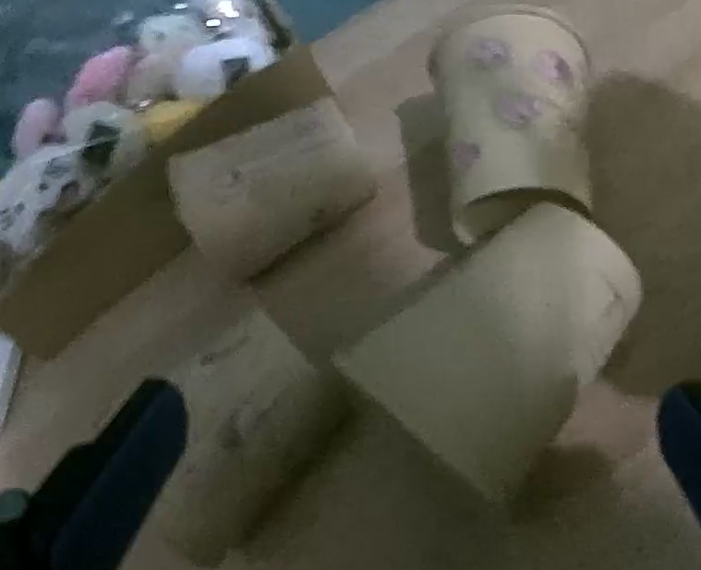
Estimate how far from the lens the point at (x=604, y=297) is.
Estimated at 15.4 centimeters.
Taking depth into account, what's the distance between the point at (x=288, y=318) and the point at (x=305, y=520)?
Roughly 9.6 centimeters.
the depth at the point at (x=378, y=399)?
Depth: 14.6 centimeters.
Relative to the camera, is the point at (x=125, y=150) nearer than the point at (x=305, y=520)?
Nope
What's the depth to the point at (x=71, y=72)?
Looks like 28.3 centimeters.
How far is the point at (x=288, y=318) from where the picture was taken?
Somewhere near 26.7 centimeters.
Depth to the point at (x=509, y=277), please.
The point at (x=509, y=277) sits about 15.8 centimeters away.
